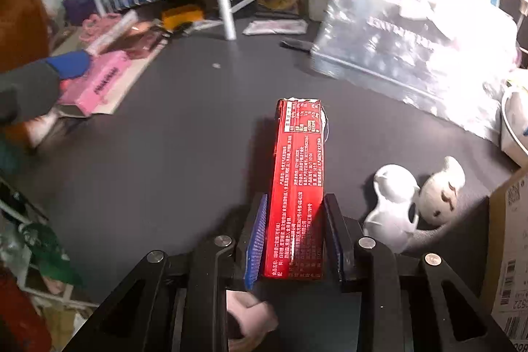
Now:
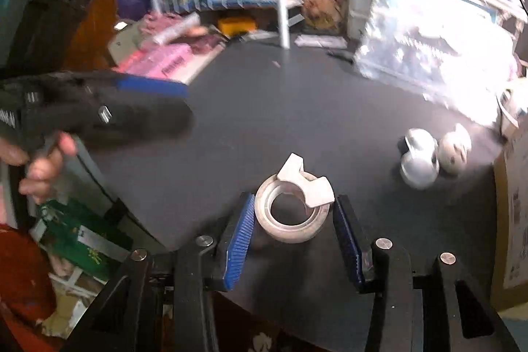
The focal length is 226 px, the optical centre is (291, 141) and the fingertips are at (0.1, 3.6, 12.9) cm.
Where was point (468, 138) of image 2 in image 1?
[460, 172]
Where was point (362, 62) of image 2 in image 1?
[322, 56]
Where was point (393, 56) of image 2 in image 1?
[364, 47]
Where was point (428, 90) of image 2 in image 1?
[410, 91]
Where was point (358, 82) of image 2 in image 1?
[317, 83]
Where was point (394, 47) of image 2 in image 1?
[366, 33]
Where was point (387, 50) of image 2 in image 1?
[355, 39]
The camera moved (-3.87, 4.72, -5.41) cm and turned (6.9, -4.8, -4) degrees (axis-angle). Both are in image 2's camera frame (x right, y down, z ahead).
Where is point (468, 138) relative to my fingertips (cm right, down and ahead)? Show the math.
In image 1: (460, 172)
Lens distortion: too large to triangulate
Depth by eye ≈ 16.5 cm
Right of the camera ≈ 16.9 cm
Down from the camera ≈ -0.4 cm
Offset = (right, down, depth) − fingertips = (16.9, -0.4, 16.5) − (0.1, 3.6, 12.9) = (16.8, -4.0, 3.6) cm
Between the fingers? no
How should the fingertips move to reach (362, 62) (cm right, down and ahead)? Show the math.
In image 1: (322, 56)
Lens distortion: too large to triangulate
Depth by eye ≈ 26.9 cm
Right of the camera ≈ 9.3 cm
Down from the camera ≈ -10.2 cm
Offset = (right, down, depth) − fingertips = (9.3, -10.2, 26.9) − (0.1, 3.6, 12.9) = (9.2, -13.8, 14.0) cm
Between the fingers? no
